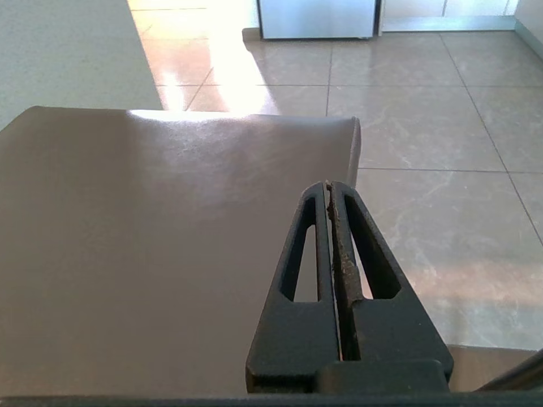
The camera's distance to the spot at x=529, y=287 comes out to 812 mm.
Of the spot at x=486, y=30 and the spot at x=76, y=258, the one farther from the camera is the spot at x=486, y=30.
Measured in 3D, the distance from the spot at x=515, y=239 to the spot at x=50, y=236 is 1037 mm.
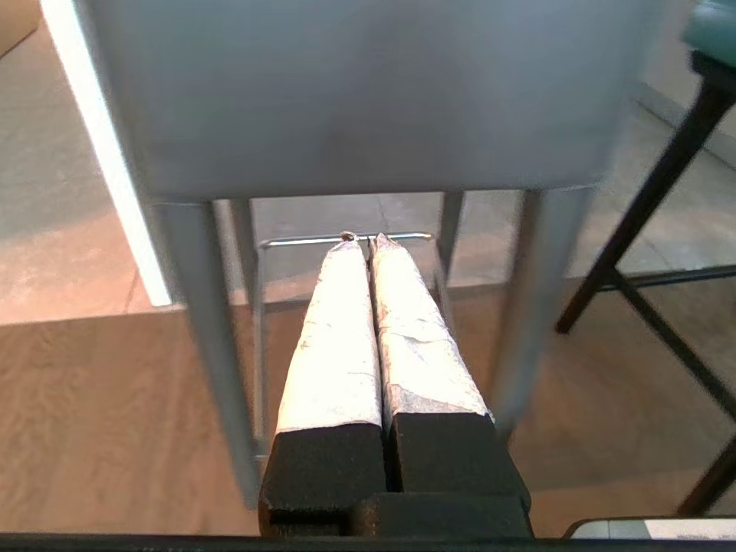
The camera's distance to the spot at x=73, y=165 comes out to 1491 mm.
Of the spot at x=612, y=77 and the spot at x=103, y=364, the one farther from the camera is the spot at x=103, y=364.
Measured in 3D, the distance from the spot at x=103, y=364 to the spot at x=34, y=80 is 1762 mm.
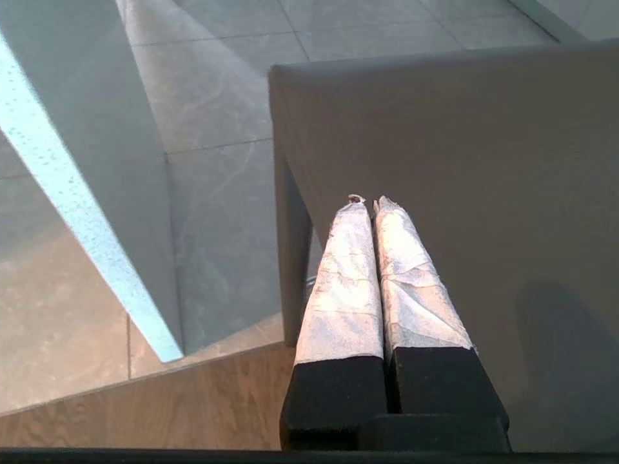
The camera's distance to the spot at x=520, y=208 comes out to 298 mm.
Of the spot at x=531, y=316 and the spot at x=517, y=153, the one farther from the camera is the spot at x=517, y=153.
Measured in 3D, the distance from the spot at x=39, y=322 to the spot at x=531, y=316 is 904 mm.
